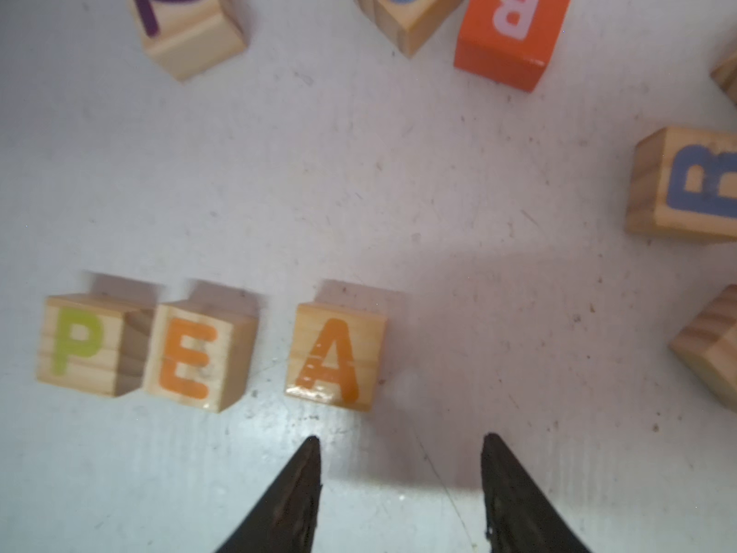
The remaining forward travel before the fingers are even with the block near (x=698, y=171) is 3.8 centimeters.
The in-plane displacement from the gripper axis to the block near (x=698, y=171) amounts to 9.0 centimeters to the right and 7.2 centimeters up.
